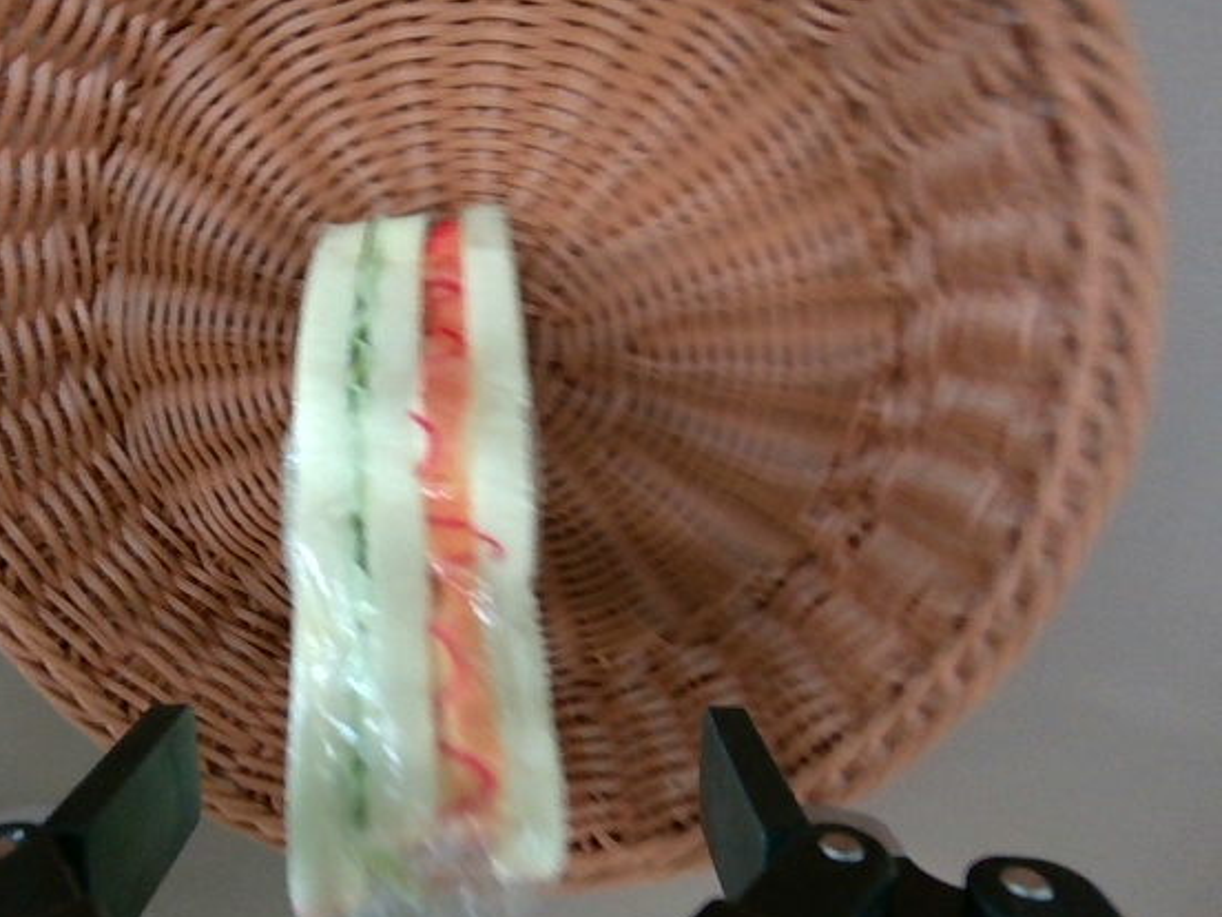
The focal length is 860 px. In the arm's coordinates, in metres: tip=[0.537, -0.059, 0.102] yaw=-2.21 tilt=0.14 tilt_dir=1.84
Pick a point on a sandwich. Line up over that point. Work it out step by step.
Sandwich: at (415, 654)
Where the gripper would land: (455, 720)
Gap right in the image ≈ -0.007 m
Gap up in the image ≈ 0.015 m
Image right, in the arm's axes = (cos(yaw), sin(yaw)) = (cos(-2.21), sin(-2.21)) = (-0.597, -0.803)
Image up, in the arm's axes = (-sin(yaw), cos(yaw)) = (0.803, -0.597)
Move = gap right × image right + gap up × image up = -0.007 × (-0.597, -0.803) + 0.015 × (0.803, -0.597) = (0.016, -0.003) m
Goal = tip + move = (0.537, -0.059) + (0.016, -0.003) = (0.553, -0.062) m
Distance to move = √(0.016² + (-0.003)²) = 0.016 m
Already lined up (within 0.02 m)? 0.016 < 0.02, so yes
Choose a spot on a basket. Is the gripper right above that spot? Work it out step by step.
Basket: at (846, 346)
Where the gripper would land: (455, 720)
Gap right in the image ≈ 0.093 m
Gap up in the image ≈ 0.058 m
Image right, in the arm's axes = (cos(yaw), sin(yaw)) = (cos(-2.21), sin(-2.21)) = (-0.597, -0.803)
Image up, in the arm's axes = (-sin(yaw), cos(yaw)) = (0.803, -0.597)
Move = gap right × image right + gap up × image up = 0.093 × (-0.597, -0.803) + 0.058 × (0.803, -0.597) = (-0.009, -0.109) m
Goal = tip + move = (0.537, -0.059) + (-0.009, -0.109) = (0.528, -0.168) m
Distance to move = √((-0.009)² + (-0.109)²) = 0.109 m
Lined up (within 0.02 m)? 0.109 ≥ 0.02, so no
